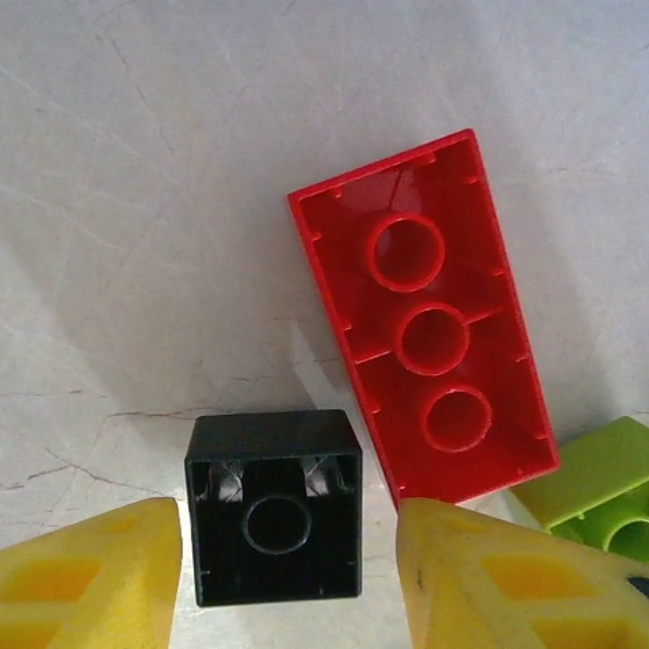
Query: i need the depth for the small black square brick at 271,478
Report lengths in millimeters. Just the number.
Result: 96
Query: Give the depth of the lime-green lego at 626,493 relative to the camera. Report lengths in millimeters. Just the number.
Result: 106
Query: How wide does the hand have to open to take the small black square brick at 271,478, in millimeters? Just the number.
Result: 31
